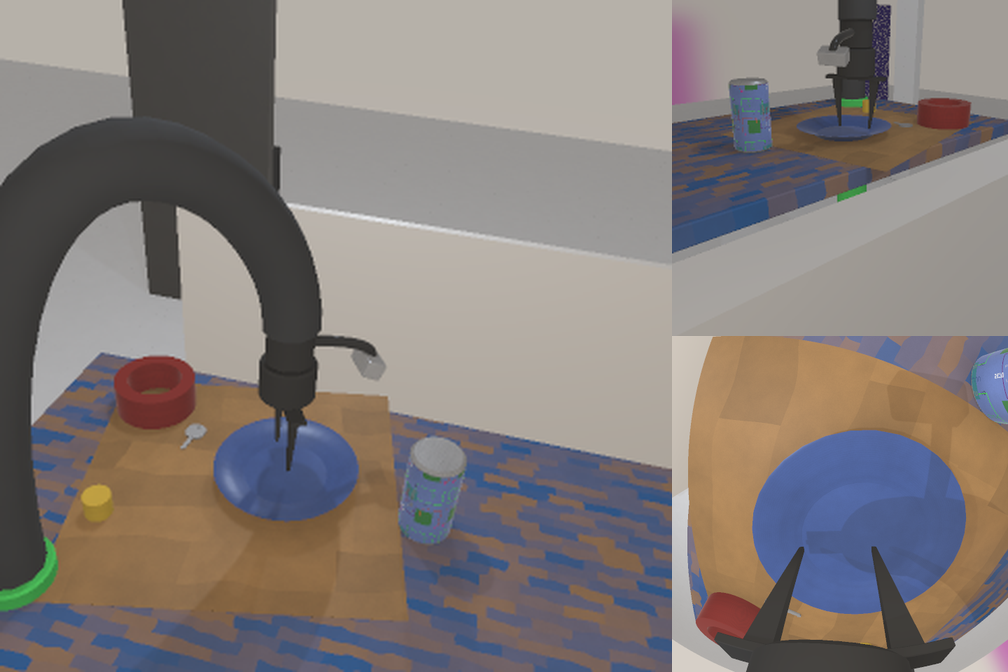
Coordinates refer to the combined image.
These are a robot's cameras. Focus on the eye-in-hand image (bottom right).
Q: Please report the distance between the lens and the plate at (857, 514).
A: 0.160 m
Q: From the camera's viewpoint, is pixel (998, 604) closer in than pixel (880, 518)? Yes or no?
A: no
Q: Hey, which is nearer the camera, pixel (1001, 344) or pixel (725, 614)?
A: pixel (1001, 344)
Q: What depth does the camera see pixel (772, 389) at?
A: 0.123 m
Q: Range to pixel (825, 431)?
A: 0.137 m
